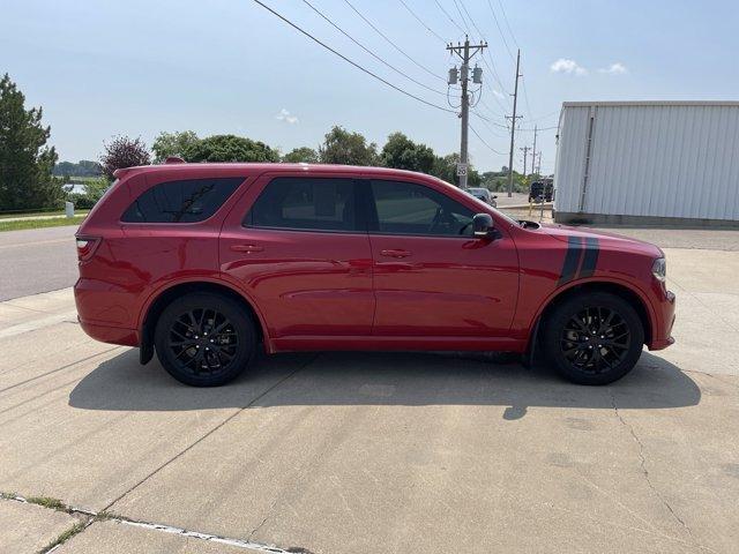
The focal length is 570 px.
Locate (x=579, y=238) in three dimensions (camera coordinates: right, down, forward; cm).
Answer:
(172, -32, 465)

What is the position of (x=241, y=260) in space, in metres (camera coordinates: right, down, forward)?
(-1.01, -0.13, 4.48)

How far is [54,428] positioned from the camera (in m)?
3.86

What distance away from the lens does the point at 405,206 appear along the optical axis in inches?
185

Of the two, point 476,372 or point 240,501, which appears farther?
point 476,372

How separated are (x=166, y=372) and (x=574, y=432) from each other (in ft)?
10.9

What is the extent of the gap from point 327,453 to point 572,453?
60.3 inches

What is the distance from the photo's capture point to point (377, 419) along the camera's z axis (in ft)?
13.2

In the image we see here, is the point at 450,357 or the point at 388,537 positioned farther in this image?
the point at 450,357

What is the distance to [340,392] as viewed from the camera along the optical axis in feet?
14.8

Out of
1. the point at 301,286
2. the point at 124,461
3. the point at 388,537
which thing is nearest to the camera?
the point at 388,537

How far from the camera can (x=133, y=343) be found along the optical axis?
465 cm

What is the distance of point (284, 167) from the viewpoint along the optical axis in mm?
4680

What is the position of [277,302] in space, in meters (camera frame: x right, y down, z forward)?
(-0.73, 0.21, 4.54)

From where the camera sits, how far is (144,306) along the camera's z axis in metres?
4.54

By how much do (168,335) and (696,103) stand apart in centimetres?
2094

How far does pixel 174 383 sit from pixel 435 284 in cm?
232

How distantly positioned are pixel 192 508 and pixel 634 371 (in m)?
3.99

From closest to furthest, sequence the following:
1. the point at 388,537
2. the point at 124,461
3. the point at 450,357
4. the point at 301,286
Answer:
the point at 388,537 < the point at 124,461 < the point at 301,286 < the point at 450,357

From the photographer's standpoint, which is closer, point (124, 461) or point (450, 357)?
point (124, 461)

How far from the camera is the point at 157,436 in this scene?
3748 mm

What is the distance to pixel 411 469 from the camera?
3.34m

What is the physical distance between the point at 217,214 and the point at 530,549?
130 inches
